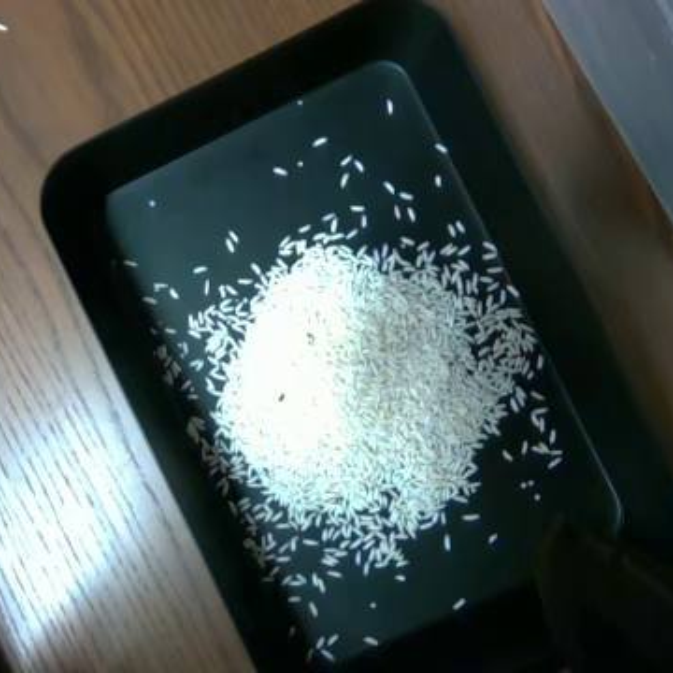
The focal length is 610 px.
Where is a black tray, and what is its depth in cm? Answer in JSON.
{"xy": [165, 184], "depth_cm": 28.7}
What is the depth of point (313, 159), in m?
0.283
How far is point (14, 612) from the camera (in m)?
0.295
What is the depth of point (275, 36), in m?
0.285
